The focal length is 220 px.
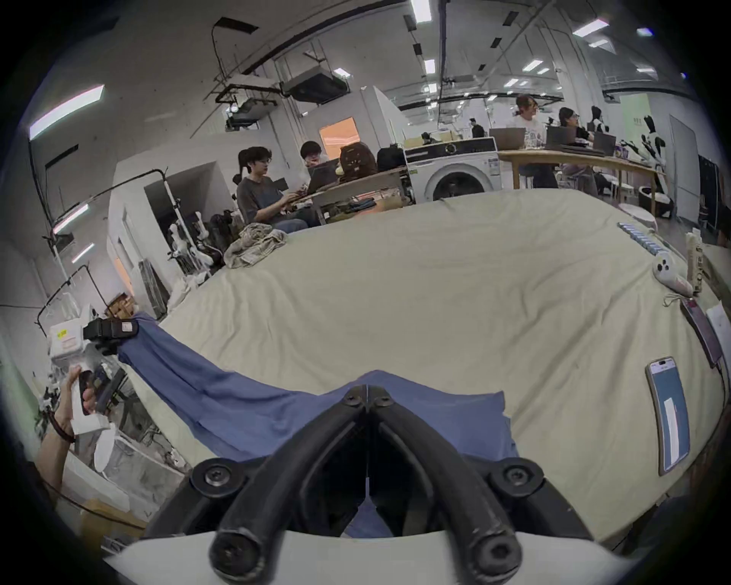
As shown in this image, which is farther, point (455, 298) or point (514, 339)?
point (455, 298)

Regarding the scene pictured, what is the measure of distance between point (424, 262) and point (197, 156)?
5485 millimetres

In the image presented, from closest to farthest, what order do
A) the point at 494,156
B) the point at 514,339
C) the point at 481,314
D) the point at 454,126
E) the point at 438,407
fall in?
the point at 438,407 < the point at 514,339 < the point at 481,314 < the point at 494,156 < the point at 454,126

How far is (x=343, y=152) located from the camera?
4.297 ft

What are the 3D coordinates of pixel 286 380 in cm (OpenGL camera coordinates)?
(-11.7, -13.0, -29.0)

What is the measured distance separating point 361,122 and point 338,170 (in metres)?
5.13

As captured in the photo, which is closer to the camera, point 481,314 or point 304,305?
point 481,314

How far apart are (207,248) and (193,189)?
3206 mm

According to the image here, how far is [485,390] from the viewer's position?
196 millimetres

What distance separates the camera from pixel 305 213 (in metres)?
1.83

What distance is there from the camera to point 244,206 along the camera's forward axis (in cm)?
151.5

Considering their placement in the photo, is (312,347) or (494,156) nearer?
(312,347)

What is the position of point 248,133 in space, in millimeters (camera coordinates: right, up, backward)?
(-3141, 4267, -4212)

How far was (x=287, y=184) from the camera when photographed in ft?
17.37

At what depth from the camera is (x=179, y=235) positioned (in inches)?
93.97

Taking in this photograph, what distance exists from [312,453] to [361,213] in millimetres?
1942

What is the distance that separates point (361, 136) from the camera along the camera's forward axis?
16.545 feet

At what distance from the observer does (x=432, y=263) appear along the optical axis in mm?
448

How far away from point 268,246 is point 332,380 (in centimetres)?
89.1

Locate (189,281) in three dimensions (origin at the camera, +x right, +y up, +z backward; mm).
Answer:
(-3027, 190, -2920)

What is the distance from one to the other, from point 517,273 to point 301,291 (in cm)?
46.9

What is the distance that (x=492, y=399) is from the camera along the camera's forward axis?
18.2 centimetres

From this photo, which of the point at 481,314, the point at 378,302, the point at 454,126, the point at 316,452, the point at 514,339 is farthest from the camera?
the point at 454,126
